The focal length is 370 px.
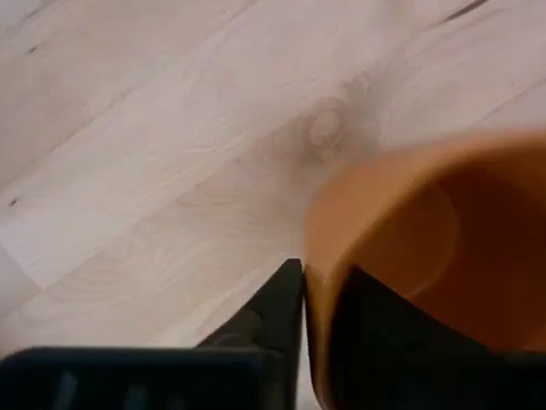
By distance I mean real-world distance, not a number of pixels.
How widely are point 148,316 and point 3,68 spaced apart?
0.408 feet

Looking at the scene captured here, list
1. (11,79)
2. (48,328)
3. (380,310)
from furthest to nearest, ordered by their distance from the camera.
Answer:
(48,328) > (11,79) > (380,310)

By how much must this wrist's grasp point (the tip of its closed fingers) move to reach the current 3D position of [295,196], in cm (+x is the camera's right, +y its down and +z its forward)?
(0.0, -2.4, 6.0)

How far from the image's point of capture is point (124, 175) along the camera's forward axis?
0.163 meters

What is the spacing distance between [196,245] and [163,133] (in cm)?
5.2

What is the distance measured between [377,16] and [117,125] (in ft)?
0.395

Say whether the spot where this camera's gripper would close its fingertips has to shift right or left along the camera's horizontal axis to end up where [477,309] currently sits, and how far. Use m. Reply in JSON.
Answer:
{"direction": "right", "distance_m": 0.067}

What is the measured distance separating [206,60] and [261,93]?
0.087 ft

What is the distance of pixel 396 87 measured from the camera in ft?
0.532

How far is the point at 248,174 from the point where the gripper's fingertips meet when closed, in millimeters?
69

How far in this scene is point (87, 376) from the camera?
35 millimetres

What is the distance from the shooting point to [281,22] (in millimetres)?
155

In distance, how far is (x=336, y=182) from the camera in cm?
16.6

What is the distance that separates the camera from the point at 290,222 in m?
0.171

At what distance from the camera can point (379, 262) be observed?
0.158 m

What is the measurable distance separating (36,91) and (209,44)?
0.076m

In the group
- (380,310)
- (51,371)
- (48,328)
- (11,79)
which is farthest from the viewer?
(48,328)

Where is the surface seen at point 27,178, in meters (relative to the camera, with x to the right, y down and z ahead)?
(-0.108, -0.012, 0.161)

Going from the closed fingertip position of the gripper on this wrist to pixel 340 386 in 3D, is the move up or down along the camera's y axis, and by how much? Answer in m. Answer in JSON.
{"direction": "down", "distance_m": 0.019}

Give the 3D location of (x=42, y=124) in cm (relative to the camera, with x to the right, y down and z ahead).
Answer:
(-9.9, -3.5, 15.7)

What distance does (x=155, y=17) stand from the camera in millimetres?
152

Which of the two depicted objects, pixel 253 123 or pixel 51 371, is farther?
pixel 253 123

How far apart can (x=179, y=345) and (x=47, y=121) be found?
11.9 centimetres

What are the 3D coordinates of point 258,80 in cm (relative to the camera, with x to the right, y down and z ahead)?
(-0.6, -5.3, 15.9)

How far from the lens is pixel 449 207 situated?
15.1 centimetres

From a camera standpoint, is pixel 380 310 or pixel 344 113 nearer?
pixel 380 310
